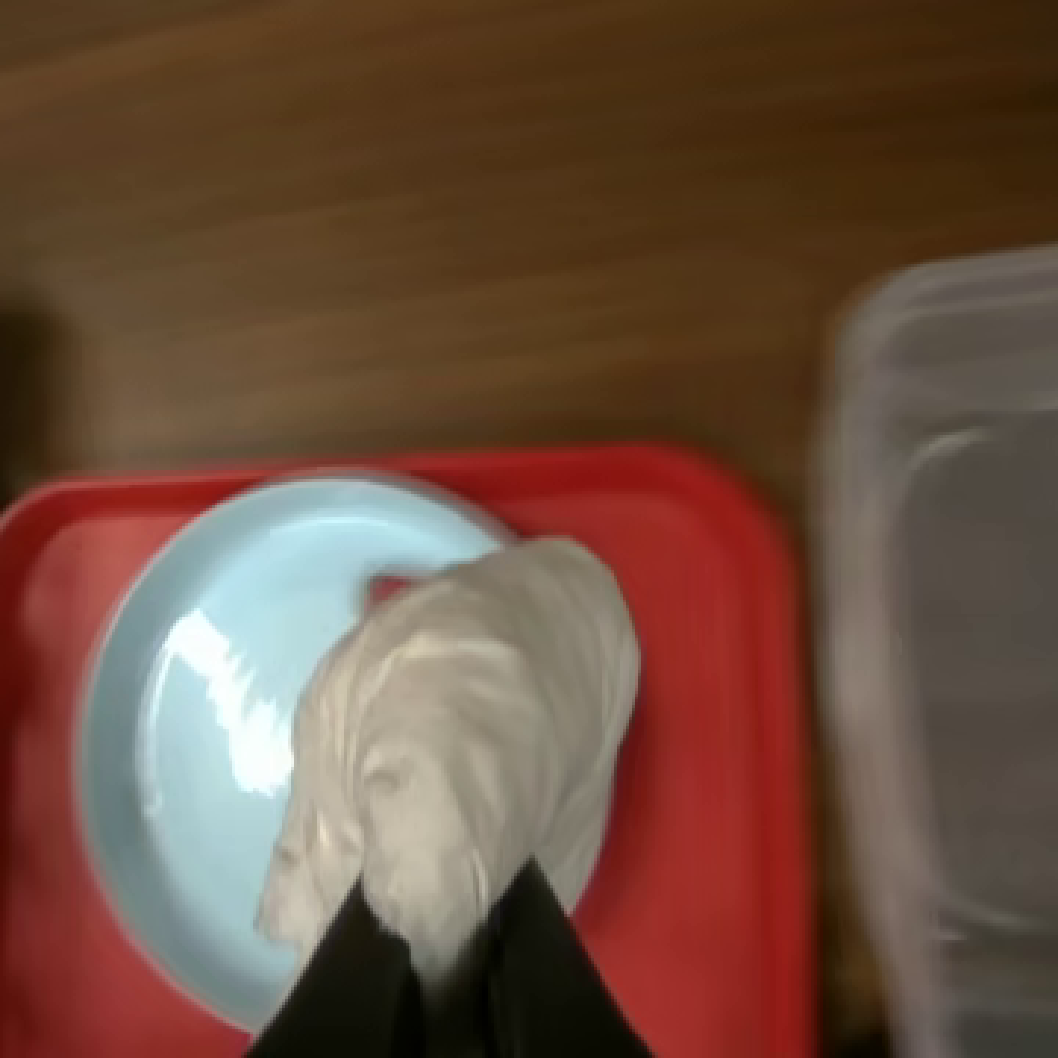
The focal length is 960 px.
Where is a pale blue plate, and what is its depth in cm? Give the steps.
Position in the image: (245, 601)
Edges: (132, 938), (360, 477)
Size in pixels = √((360 − 132)² + (938 − 477)²) = 514 px
Physical size ≈ 17.4 cm
Depth = focal length × physical size ÷ size in pixels = 960 × 17.4 ÷ 514 = 32.5 cm
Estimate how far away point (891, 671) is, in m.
0.288
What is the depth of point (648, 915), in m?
0.300
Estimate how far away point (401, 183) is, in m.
0.358
